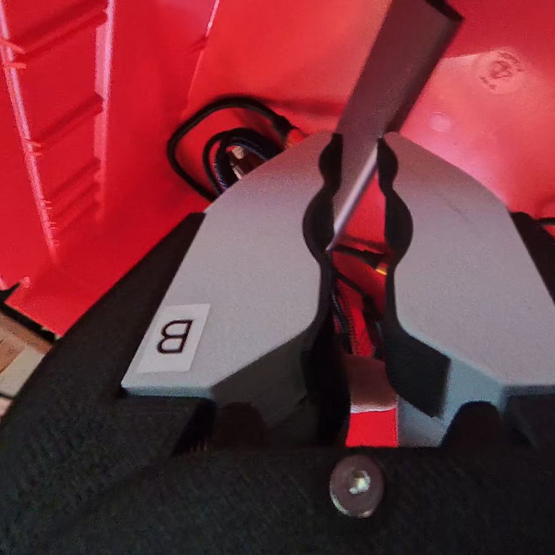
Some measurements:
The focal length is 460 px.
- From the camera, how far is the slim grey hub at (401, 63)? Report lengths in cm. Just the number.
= 11.6
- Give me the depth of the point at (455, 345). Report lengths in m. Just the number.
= 0.073
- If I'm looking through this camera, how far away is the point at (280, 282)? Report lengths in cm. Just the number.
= 8.7
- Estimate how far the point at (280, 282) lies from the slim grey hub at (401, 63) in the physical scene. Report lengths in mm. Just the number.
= 75
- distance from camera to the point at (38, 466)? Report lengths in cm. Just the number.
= 6.9
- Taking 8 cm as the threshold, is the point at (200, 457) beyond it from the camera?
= No
